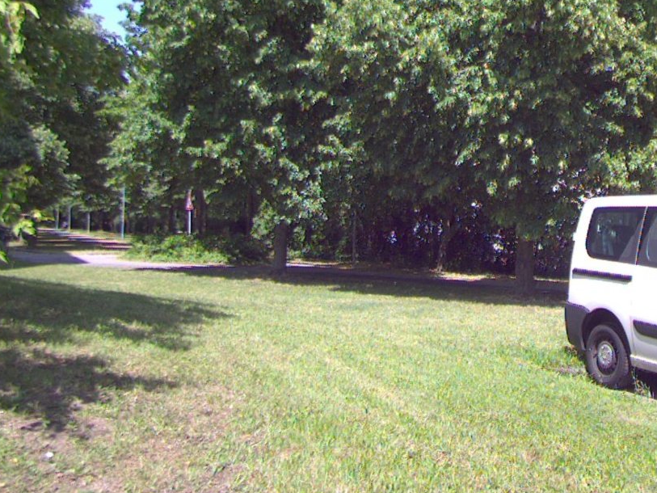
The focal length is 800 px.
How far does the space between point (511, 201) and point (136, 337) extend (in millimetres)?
10859

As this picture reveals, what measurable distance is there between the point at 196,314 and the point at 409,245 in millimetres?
26866

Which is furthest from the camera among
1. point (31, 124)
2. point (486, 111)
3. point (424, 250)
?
point (31, 124)

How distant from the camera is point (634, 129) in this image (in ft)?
47.9

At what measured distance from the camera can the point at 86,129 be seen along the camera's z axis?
38.2m

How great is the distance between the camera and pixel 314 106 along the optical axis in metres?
19.1

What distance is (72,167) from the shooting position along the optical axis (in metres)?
37.7

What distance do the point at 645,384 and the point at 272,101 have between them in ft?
44.9

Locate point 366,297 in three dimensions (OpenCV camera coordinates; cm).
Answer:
(76, 92, 1505)

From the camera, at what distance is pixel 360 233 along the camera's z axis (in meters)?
36.3

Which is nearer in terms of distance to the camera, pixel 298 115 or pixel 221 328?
pixel 221 328

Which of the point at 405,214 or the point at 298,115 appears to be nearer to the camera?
the point at 298,115

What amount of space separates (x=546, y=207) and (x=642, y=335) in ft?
25.8

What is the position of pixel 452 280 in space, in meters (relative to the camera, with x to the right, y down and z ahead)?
(3.28, 0.86, 20.54)

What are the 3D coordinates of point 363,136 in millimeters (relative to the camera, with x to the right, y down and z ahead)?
(897, -2563, 19491)

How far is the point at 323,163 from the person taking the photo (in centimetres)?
1909

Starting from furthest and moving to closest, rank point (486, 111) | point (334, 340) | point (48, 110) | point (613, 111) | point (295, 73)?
point (48, 110)
point (295, 73)
point (613, 111)
point (486, 111)
point (334, 340)

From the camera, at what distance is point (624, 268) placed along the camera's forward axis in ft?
24.8

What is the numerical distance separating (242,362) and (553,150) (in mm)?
9634

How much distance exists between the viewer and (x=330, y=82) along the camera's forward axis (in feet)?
62.7

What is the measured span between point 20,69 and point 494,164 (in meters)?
9.73

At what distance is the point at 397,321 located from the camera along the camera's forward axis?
11021mm

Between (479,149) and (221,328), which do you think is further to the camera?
(479,149)
